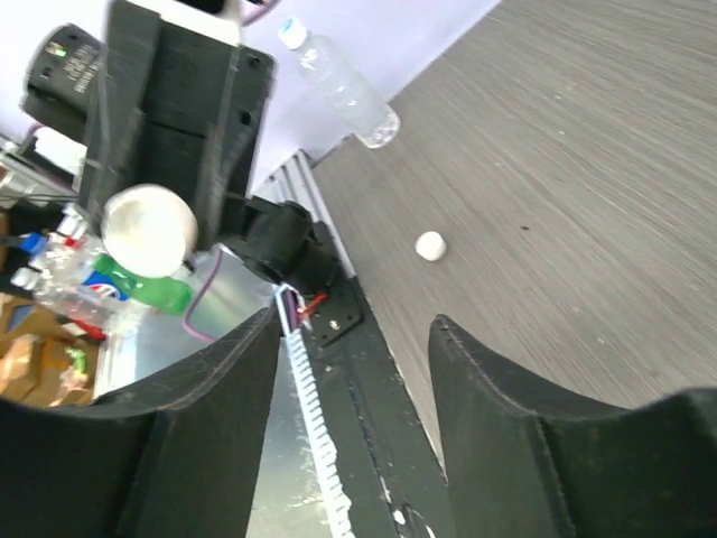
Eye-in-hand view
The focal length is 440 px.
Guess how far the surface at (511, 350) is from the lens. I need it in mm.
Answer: 396mm
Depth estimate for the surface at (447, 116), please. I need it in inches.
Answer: 23.6in
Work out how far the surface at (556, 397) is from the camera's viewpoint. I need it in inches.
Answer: 3.1in
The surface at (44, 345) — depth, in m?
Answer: 2.449m
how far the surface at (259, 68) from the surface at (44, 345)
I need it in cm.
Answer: 286.9cm
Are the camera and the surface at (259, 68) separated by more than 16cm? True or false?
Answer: true
